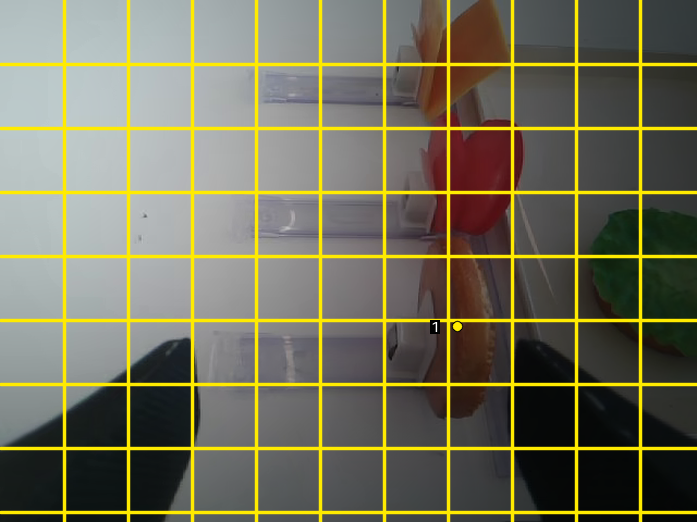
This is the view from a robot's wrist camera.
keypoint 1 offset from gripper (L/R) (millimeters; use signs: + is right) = 50
